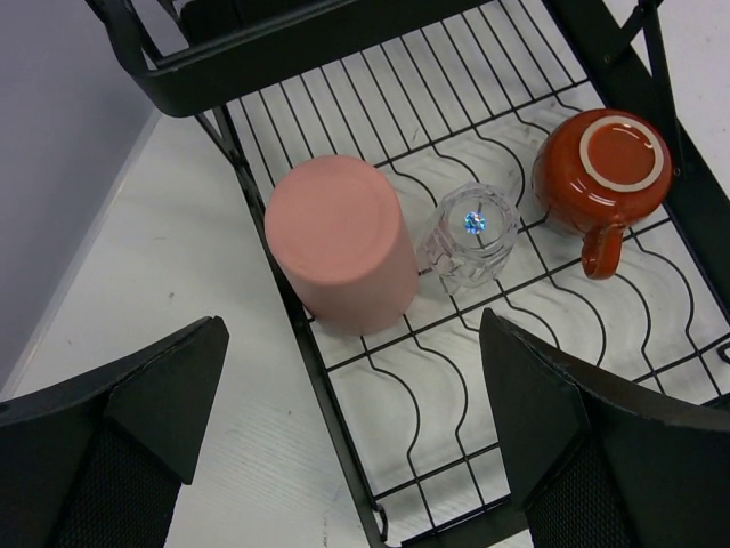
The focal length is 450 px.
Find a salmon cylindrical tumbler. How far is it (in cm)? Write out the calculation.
Location: (338, 239)
Edge pixels: (281, 266), (405, 225)
Apparent size = sqrt((405 - 281)^2 + (266 - 225)^2) = 131 px
Physical size ≈ 5.8 cm
Depth = focal length * physical size / apparent size = 450 * 5.8 / 131 = 19.9 cm
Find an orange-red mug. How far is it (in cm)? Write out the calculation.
Location: (601, 170)
Edge pixels: (540, 148), (644, 217)
Apparent size = sqrt((644 - 540)^2 + (217 - 148)^2) = 125 px
Physical size ≈ 7.6 cm
Depth = focal length * physical size / apparent size = 450 * 7.6 / 125 = 27.4 cm
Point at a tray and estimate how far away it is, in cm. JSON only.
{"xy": [452, 103], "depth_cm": 36.5}
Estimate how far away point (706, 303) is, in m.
0.325
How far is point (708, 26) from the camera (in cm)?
37.4
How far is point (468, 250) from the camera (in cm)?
25.0
